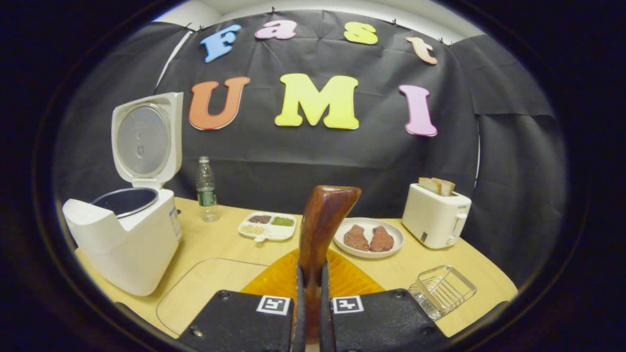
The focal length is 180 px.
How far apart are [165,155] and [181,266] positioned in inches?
10.96

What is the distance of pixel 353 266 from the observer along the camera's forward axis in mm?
103

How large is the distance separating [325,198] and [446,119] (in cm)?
94.2

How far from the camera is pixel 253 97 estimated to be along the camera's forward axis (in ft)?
2.153

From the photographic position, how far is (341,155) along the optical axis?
0.689 meters

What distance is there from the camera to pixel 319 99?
2.201 feet

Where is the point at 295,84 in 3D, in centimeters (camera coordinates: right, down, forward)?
(-7.5, -46.5, 66.4)

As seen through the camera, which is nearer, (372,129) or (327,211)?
(327,211)

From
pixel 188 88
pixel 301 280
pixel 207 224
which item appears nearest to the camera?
pixel 301 280

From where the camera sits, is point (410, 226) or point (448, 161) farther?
point (448, 161)

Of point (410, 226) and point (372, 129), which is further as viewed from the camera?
point (372, 129)

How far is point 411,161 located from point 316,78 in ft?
1.948

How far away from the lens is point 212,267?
263mm

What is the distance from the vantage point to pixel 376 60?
25.09 inches

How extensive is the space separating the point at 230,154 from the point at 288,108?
0.336m

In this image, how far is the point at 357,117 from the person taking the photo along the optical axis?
26.43 inches

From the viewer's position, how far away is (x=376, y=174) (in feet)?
2.269

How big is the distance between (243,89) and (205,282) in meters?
0.811

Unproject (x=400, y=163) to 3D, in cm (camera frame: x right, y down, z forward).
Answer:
(38.4, -6.3, 68.3)

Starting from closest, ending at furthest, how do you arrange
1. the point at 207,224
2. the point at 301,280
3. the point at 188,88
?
the point at 301,280, the point at 207,224, the point at 188,88

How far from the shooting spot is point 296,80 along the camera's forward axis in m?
0.662

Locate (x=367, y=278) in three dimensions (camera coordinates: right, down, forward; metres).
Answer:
(0.035, 0.072, 0.086)

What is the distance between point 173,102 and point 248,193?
0.545 m
